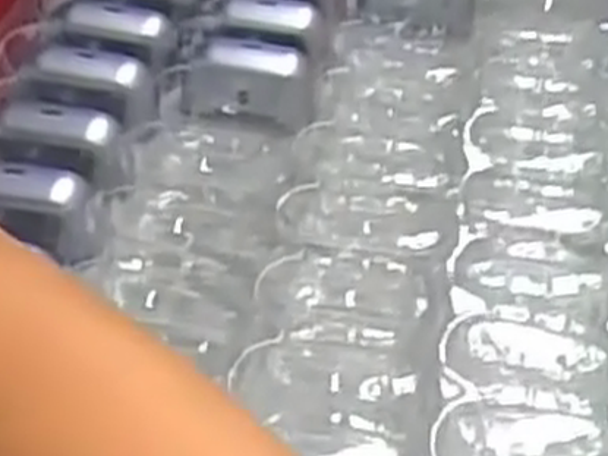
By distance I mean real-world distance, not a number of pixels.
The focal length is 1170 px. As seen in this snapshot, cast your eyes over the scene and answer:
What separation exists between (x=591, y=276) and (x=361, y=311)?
99 mm

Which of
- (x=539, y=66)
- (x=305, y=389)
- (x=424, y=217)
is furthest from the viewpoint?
(x=539, y=66)

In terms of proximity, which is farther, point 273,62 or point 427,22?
point 427,22

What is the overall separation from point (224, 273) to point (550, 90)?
203mm

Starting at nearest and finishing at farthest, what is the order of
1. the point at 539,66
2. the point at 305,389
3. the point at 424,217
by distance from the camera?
1. the point at 305,389
2. the point at 424,217
3. the point at 539,66

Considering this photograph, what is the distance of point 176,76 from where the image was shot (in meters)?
0.53

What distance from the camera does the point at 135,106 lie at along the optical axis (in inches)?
19.50

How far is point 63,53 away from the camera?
511 millimetres

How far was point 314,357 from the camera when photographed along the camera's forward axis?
1.419ft

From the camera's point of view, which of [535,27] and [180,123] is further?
[535,27]

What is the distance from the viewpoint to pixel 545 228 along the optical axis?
1.612ft

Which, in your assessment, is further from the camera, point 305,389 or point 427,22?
point 427,22

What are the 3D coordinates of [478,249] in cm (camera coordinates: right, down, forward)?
(7.1, 0.9, 47.5)

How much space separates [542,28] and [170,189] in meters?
0.22

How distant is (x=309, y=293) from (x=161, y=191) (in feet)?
0.28

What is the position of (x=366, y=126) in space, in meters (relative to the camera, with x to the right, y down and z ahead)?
(0.029, -0.046, 0.532)

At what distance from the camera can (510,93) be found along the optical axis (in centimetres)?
56.2

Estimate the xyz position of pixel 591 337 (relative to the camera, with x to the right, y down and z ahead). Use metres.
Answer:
(0.108, 0.042, 0.436)

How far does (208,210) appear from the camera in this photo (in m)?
0.49

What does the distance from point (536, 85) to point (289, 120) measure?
135 millimetres

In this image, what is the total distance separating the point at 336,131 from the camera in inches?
20.66

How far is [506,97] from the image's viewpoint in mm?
558

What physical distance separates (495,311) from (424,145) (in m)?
0.10
